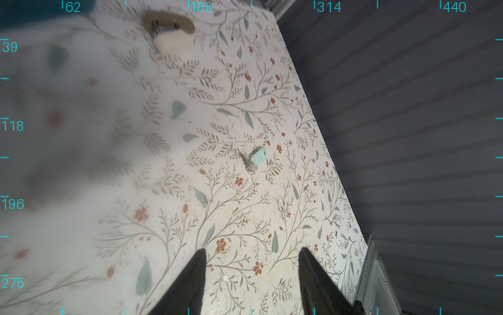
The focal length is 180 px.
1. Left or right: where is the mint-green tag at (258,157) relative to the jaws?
right
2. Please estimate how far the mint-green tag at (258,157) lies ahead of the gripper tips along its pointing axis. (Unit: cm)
22.5
